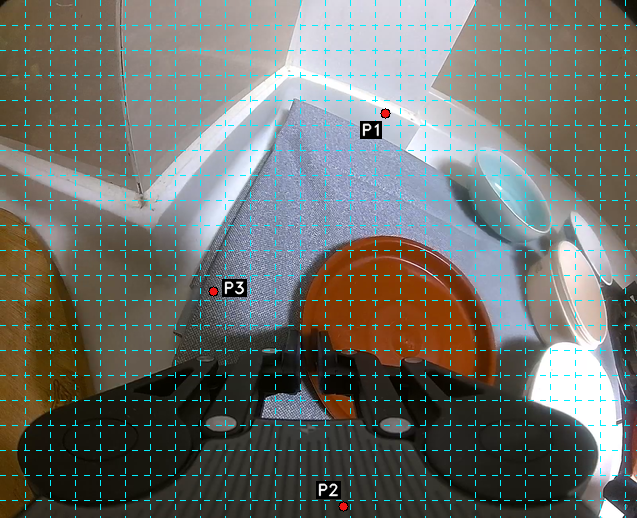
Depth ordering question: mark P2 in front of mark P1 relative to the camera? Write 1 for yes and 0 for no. 1
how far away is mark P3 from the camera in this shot 16.6 centimeters
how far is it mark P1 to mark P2 31.5 centimeters
